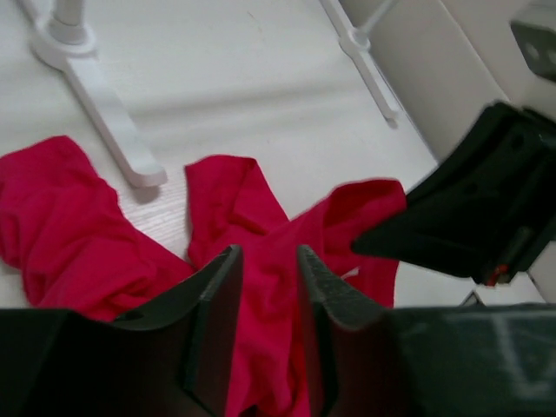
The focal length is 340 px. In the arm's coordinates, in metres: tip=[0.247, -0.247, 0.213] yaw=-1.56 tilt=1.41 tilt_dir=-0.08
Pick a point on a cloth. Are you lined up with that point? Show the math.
Cloth: at (83, 261)
Going straight down, the gripper lands at: (163, 327)
Gap right in the image ~ -0.077 m
Gap up in the image ~ 0.037 m
Image right, in the arm's axes = (cos(yaw), sin(yaw)) = (cos(-1.56), sin(-1.56)) = (0.011, -1.000)
Image up, in the arm's axes = (-sin(yaw), cos(yaw)) = (1.000, 0.011)
Move = gap right * image right + gap up * image up = -0.077 * (0.011, -1.000) + 0.037 * (1.000, 0.011) = (0.036, 0.077) m
Target = tip + move = (0.247, -0.247) + (0.036, 0.077) = (0.283, -0.170) m
Distance to move = sqrt(0.036**2 + 0.077**2) = 0.085 m
Lined up (within 0.02 m)? 0.085 >= 0.02, so no
